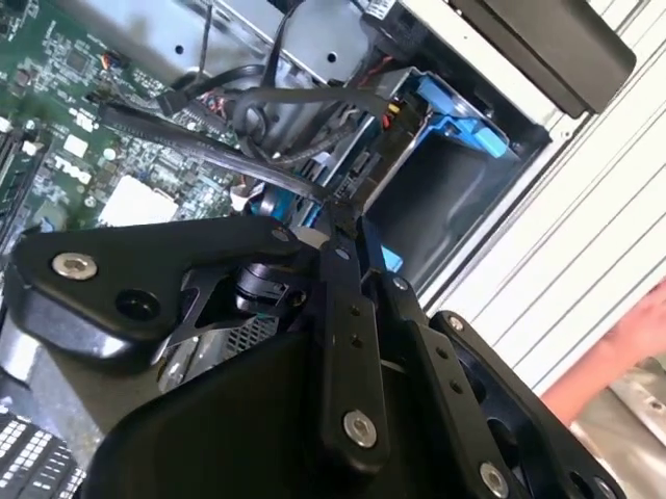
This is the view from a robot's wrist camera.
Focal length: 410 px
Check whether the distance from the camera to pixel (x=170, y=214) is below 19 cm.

no

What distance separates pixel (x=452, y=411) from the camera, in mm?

The depth is 73 mm.

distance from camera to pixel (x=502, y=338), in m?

The camera is 0.419 m from pixel (x=502, y=338).

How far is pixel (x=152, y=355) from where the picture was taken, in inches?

It's about 2.6 in away.

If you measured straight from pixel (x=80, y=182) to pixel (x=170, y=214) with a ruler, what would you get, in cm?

They're about 6.9 cm apart.

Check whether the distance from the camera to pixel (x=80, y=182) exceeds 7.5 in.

yes

